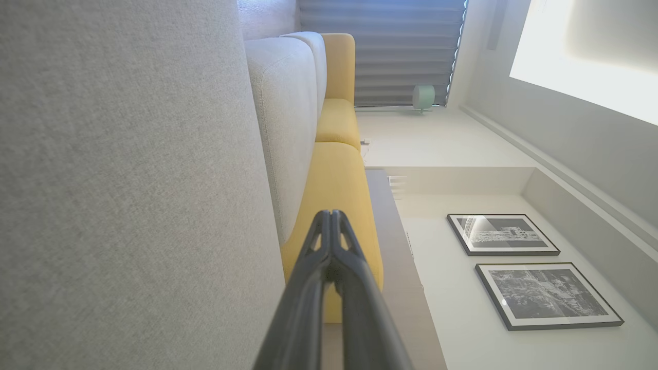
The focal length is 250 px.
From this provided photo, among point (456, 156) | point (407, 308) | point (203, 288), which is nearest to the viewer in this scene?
point (203, 288)

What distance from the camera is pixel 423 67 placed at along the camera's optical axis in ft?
11.342

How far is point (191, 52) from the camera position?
214 mm

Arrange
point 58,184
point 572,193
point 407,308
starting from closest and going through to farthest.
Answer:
point 58,184 < point 407,308 < point 572,193

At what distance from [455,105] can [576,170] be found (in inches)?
83.13

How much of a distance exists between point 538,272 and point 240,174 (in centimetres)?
185.1

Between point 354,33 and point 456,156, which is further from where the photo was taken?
point 354,33

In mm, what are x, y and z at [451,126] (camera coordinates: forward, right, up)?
(2997, 1468, 830)

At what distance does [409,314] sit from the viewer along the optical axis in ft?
3.301

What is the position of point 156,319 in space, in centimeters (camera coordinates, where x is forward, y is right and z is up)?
(17.5, -12.4, -8.9)

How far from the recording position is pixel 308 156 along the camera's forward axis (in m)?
1.169

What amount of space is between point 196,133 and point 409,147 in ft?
8.041

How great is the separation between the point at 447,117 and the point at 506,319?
8.967 feet

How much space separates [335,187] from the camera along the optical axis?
1.241 meters

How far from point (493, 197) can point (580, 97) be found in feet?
3.356

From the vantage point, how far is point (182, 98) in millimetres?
201

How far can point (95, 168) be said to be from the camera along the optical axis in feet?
0.429

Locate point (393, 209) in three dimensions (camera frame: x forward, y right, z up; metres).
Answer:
(1.620, 0.413, -0.089)

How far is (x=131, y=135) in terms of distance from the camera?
15.2cm

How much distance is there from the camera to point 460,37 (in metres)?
3.229

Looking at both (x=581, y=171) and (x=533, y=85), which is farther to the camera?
(x=533, y=85)

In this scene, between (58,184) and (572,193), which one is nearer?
(58,184)

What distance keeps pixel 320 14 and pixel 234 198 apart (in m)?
3.666
